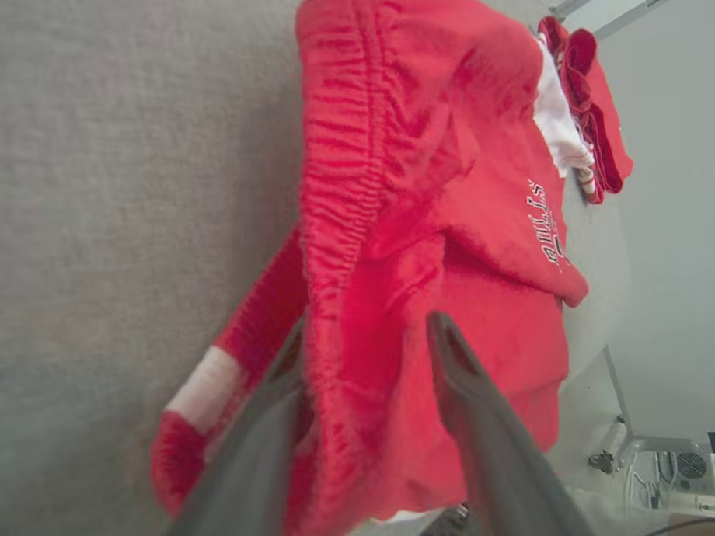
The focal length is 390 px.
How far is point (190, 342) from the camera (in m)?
0.11
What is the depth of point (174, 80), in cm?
11.8
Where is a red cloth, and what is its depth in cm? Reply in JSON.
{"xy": [573, 47], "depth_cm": 34.9}
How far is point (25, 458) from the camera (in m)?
0.08
